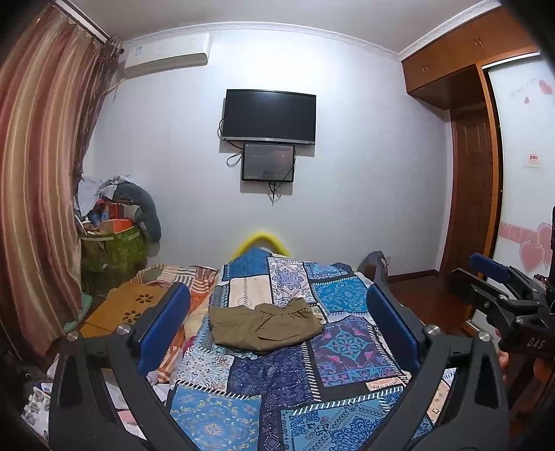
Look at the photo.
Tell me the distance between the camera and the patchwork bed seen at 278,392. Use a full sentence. The z-distance from the camera to the patchwork bed seen at 278,392 is 0.33 meters.
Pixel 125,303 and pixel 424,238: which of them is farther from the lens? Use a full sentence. Between pixel 424,238 and pixel 125,303, the one that lies farther from the camera is pixel 424,238.
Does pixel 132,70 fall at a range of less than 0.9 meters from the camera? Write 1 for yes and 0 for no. 0
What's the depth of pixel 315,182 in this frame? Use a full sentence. Pixel 315,182 lies at roughly 1.76 meters from the camera.
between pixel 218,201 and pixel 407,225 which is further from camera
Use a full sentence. Comparing pixel 407,225 and pixel 218,201, the more distant object is pixel 407,225.
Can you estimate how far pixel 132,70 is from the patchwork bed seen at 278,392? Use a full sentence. A string stretched from the patchwork bed seen at 278,392 to pixel 132,70 would measure 2.47 meters.
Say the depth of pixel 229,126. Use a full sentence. The distance between the camera and pixel 229,126 comes out to 1.52 meters.
